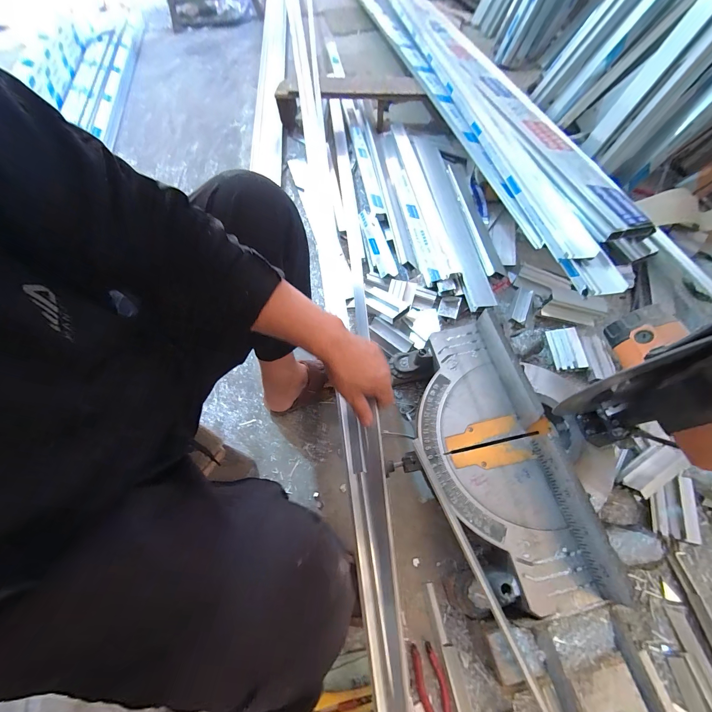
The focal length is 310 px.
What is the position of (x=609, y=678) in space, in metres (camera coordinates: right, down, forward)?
(0.403, 0.514, 0.495)

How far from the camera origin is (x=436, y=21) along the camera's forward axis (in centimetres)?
144.5

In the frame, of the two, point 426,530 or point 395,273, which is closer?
point 426,530

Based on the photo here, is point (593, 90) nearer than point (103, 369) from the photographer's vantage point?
No

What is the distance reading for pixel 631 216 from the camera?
2.359 feet

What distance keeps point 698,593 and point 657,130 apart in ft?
3.97

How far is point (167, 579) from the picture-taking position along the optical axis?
19.1 cm

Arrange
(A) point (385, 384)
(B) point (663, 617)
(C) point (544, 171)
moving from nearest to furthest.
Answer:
(A) point (385, 384)
(B) point (663, 617)
(C) point (544, 171)

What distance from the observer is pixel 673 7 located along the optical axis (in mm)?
1013

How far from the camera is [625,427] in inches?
18.63

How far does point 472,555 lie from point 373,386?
33.4 centimetres

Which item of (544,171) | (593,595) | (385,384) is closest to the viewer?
(385,384)

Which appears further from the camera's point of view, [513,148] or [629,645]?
[513,148]

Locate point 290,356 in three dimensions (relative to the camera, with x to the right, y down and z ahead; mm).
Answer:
(-134, 0, 638)

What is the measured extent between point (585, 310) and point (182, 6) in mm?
2599

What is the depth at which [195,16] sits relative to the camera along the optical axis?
175.5 cm

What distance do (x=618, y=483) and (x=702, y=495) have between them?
14.1 centimetres

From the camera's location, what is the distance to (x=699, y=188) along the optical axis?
1030 millimetres

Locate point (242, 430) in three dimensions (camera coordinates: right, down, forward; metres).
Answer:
(-0.262, 0.171, 0.718)

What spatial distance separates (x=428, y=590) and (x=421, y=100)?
4.836 feet

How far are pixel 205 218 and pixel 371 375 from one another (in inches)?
9.99

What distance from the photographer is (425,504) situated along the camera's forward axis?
0.64m

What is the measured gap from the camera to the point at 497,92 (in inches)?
42.91
